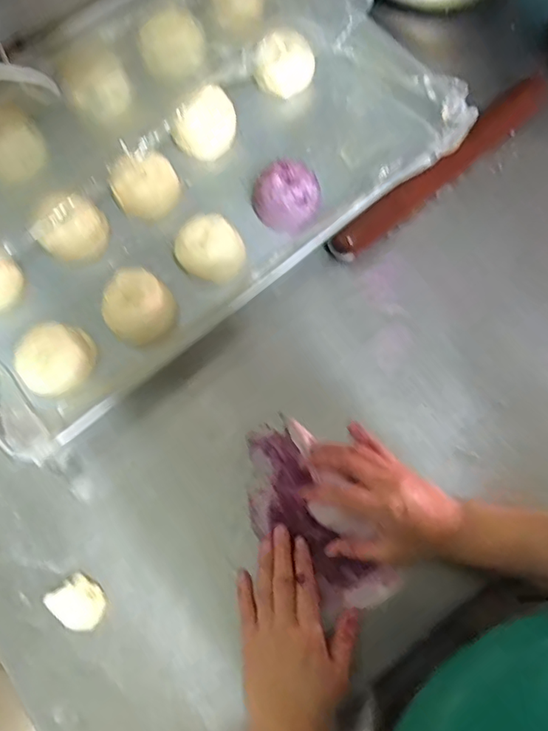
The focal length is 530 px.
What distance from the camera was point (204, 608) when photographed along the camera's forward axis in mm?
495

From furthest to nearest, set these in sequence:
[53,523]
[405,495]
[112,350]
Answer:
[112,350] > [53,523] > [405,495]

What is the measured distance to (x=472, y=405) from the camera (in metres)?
0.539

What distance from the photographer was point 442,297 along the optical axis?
1.924 ft

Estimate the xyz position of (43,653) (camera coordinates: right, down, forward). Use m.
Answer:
(-0.205, 0.257, 0.474)

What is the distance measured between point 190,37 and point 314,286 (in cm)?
33.2

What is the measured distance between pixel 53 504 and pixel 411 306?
41.7 centimetres

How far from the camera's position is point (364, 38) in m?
0.644

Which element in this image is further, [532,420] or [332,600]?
[532,420]

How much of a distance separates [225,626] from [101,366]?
0.284m

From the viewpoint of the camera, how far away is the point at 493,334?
1.860 ft

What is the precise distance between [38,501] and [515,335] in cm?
51.1

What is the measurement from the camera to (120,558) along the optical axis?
50.0 cm

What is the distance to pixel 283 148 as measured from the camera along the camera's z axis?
62.2 centimetres

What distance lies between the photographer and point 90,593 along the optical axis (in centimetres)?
47.8

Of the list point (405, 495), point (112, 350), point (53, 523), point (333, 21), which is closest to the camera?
point (405, 495)

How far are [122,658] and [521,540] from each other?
0.359 m

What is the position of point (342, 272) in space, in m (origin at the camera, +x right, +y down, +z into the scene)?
(0.075, -0.101, 0.581)

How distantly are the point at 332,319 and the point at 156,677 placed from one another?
378 millimetres

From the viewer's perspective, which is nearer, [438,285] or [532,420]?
[532,420]

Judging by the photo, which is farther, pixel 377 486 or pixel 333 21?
pixel 333 21

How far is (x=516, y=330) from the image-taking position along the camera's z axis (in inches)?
22.20

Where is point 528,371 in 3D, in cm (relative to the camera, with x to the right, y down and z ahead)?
(26.4, 0.6, 55.3)
